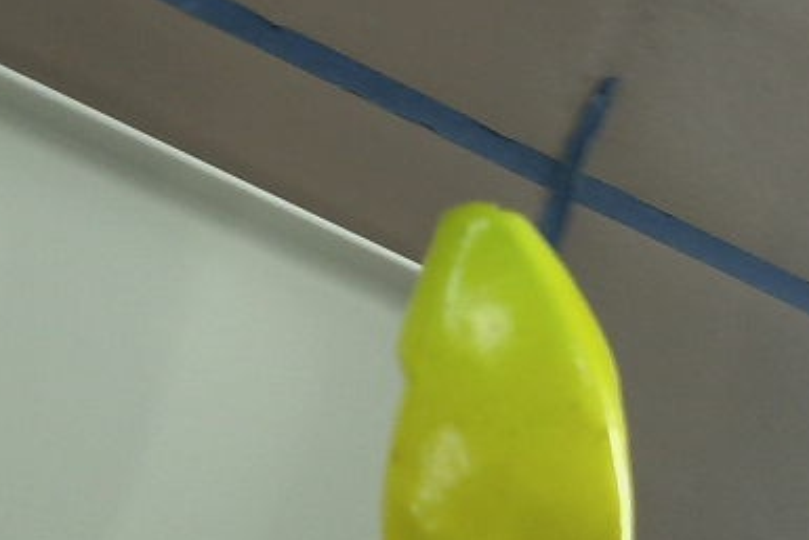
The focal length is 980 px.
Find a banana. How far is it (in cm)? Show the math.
Position in the image: (509, 492)
Endpoints: (387, 474), (626, 467)
Span in the image = √((626 - 387)² + (474 - 467)²) = 239 px
Real span ≈ 3.7 cm
Depth = focal length × real span / span in the image = 980 × 3.7 / 239 = 15.2 cm
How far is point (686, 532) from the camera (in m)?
0.317
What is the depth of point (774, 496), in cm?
32.8
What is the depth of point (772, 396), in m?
0.332
